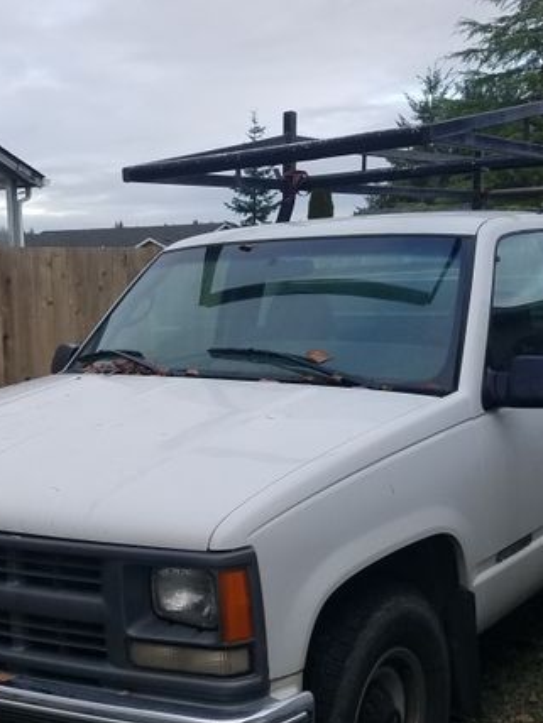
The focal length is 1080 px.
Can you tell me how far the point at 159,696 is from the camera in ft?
8.80

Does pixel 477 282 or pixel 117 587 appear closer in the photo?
pixel 117 587

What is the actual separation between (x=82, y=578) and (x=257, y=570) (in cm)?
48

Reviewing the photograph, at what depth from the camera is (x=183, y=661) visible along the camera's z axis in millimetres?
2673

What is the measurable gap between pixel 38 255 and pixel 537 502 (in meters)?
4.02

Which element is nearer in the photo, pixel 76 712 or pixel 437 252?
pixel 76 712

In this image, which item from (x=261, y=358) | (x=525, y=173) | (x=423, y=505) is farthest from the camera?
(x=525, y=173)

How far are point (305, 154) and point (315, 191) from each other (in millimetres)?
1325

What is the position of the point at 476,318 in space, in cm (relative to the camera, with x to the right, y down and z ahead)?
(73, -15, 394)

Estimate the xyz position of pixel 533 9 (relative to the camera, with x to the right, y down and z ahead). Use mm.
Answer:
(5710, -7686, 24588)

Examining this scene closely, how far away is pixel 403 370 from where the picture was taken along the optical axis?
3.81 m

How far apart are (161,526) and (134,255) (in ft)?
17.3

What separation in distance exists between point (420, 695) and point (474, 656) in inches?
12.8

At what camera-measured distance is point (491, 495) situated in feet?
12.5

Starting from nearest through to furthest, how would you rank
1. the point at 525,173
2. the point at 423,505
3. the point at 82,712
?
the point at 82,712, the point at 423,505, the point at 525,173

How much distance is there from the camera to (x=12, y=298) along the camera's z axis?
270 inches

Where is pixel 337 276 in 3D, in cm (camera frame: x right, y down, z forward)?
(26, -33, 429)

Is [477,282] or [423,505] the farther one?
[477,282]

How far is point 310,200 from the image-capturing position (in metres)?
6.73

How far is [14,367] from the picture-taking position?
6.85 meters

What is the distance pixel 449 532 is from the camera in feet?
11.5

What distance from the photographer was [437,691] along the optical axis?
3470 millimetres

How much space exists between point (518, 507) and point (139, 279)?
6.60 ft
